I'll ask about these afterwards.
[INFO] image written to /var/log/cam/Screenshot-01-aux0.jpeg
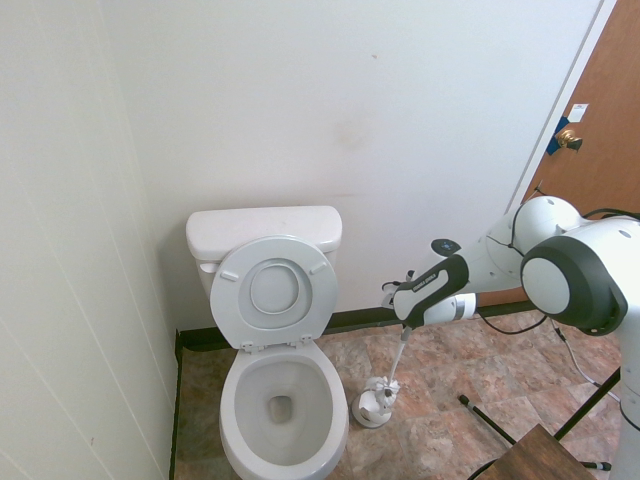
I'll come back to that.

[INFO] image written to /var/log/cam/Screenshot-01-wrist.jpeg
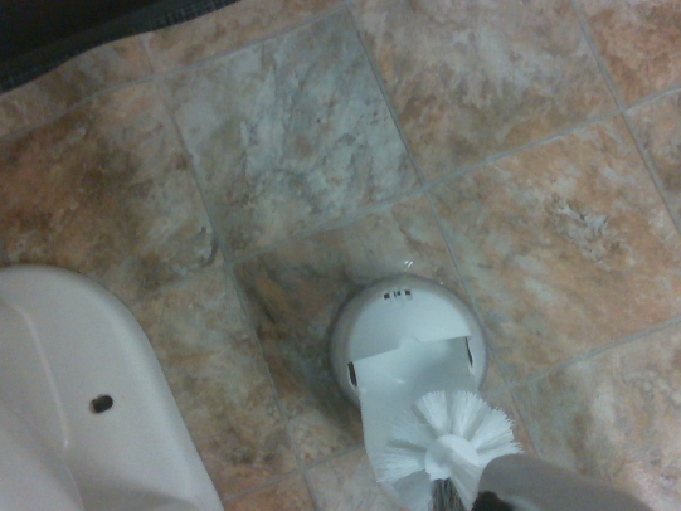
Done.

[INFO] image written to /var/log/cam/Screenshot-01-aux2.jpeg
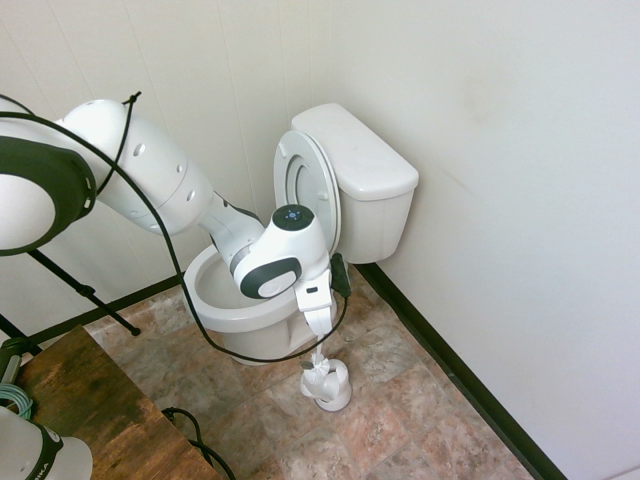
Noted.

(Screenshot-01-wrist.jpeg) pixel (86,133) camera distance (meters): 0.747
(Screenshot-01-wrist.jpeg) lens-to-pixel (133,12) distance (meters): 0.757
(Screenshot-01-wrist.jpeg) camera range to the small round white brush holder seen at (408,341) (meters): 0.507
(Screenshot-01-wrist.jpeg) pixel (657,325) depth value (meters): 0.682
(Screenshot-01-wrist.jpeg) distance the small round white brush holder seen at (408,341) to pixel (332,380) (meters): 0.208
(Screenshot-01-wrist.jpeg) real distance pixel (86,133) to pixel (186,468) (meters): 0.332
